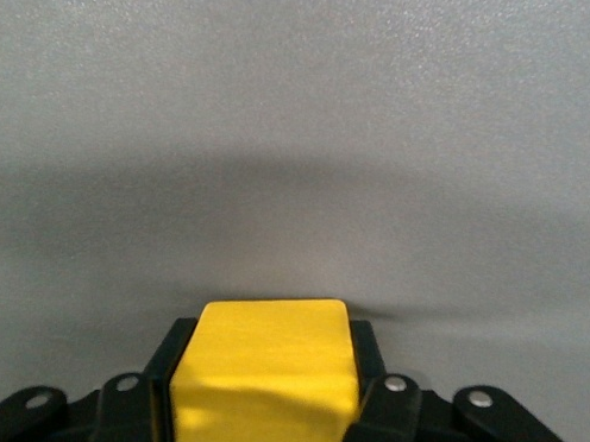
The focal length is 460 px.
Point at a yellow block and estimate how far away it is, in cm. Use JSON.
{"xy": [264, 384], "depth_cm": 11.7}
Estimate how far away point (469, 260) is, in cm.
16.4
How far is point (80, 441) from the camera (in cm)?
10.3
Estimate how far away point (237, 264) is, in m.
0.17
